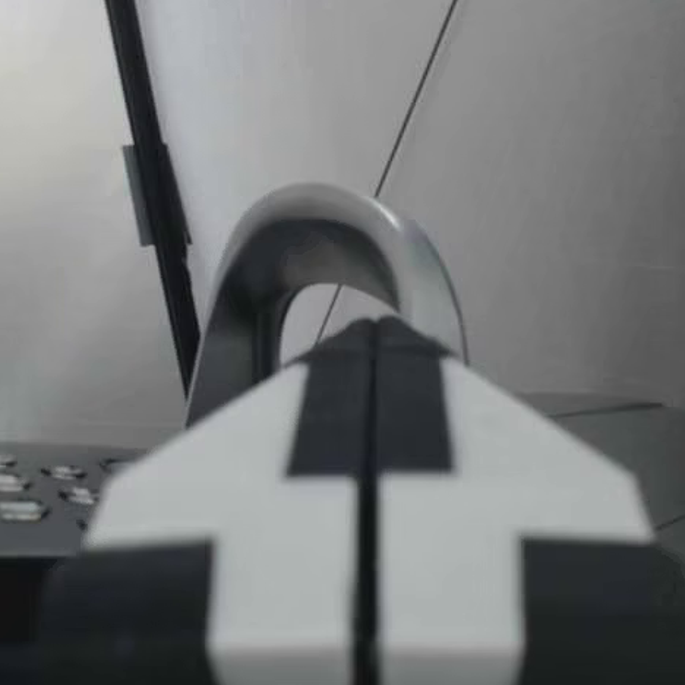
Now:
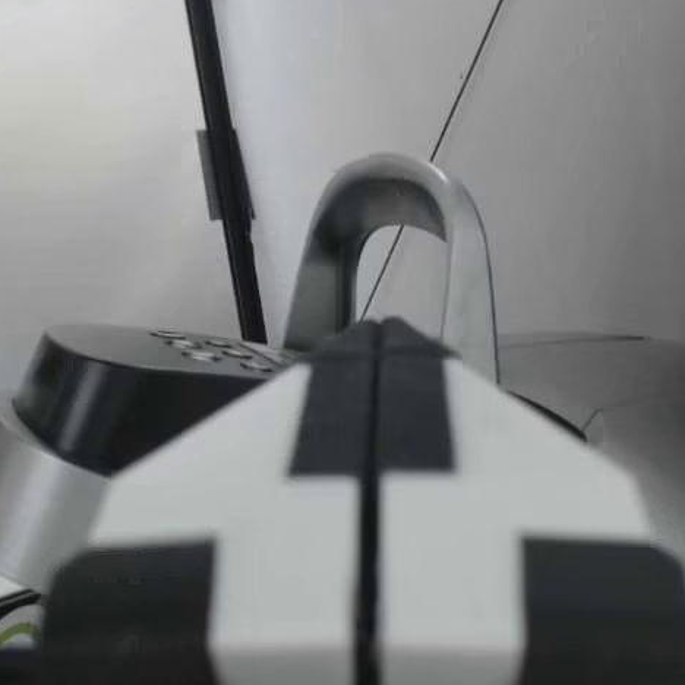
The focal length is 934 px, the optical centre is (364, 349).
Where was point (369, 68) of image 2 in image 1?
[310, 71]
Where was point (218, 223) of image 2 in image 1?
[150, 248]
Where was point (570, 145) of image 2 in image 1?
[551, 160]
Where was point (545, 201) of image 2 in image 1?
[522, 227]
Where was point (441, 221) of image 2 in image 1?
[390, 280]
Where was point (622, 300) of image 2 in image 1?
[620, 347]
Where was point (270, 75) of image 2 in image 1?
[200, 82]
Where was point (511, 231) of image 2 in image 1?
[481, 263]
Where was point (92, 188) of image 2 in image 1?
[6, 212]
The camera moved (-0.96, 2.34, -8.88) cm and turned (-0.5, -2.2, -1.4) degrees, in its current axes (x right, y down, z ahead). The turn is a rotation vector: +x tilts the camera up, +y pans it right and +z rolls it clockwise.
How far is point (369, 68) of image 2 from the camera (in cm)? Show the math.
In image 1: (310, 71)
Lens distortion: small
Without the rotation = (310, 71) rotated by (0.5, 2.2, 1.4) degrees = (353, 62)
Parallax in x = 353 - 369 = -16 px
Pixels from centre = 353 - 364 = -11 px
Depth = (focal length * move right - pixels from centre * move ahead) / parallax = (934 * (-0.96) - (-11) * (-8.88)) / (-16) = (-896.64 - 97.68) / (-16) = -994.32 / (-16) = 62.1 cm
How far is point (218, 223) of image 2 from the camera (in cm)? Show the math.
In image 1: (150, 248)
Lens distortion: small
Without the rotation = (150, 248) rotated by (0.5, 2.2, 1.4) degrees = (190, 236)
Parallax in x = 190 - 218 = -28 px
Pixels from centre = 190 - 364 = -174 px
Depth = (focal length * move right - pixels from centre * move ahead) / parallax = (934 * (-0.96) - (-174) * (-8.88)) / (-28) = (-896.64 - 1545.12) / (-28) = -2441.76 / (-28) = 87.2 cm
